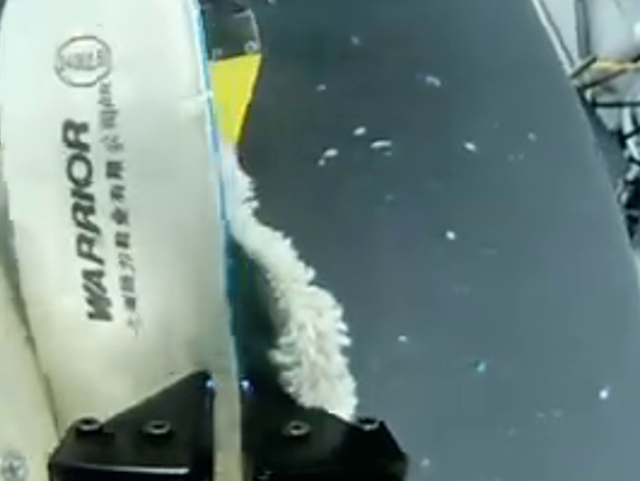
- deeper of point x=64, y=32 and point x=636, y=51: point x=636, y=51
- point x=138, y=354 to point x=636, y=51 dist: 37.9in
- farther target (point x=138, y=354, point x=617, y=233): point x=617, y=233
